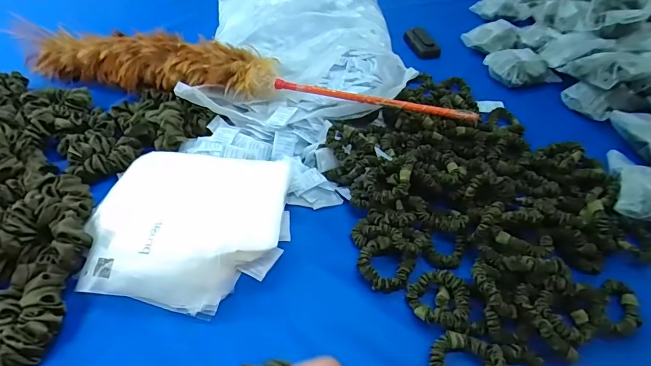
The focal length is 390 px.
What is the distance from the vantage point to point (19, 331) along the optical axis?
37.5 cm

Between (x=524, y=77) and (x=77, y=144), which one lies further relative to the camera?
(x=524, y=77)

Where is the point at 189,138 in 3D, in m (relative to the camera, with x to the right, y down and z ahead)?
(-0.205, -0.067, 0.591)

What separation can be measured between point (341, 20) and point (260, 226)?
0.58 metres

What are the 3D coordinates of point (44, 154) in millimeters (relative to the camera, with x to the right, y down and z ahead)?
(-420, -42, 584)

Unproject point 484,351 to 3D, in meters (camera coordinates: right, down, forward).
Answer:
(0.153, 0.162, 0.376)

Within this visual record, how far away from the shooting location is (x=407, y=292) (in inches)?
17.14

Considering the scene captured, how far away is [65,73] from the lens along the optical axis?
28.99 inches

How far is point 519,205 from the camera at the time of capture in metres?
0.50

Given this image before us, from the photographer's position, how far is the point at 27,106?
24.81 inches

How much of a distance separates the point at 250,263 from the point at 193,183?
13.5 centimetres

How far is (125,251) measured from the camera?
1.400 feet

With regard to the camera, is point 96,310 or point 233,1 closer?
point 96,310

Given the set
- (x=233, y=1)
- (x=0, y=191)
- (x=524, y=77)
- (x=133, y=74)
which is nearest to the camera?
(x=0, y=191)

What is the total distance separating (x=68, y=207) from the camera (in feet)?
1.50

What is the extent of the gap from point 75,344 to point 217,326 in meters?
0.14

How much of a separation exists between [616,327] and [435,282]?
0.601 feet

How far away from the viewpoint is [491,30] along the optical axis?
32.78 inches

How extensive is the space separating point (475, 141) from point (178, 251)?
427 mm

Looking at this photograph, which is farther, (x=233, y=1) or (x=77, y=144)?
(x=233, y=1)

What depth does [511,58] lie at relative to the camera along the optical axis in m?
0.75

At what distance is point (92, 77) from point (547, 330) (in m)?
0.80

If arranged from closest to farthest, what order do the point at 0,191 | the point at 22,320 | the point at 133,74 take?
the point at 22,320, the point at 0,191, the point at 133,74
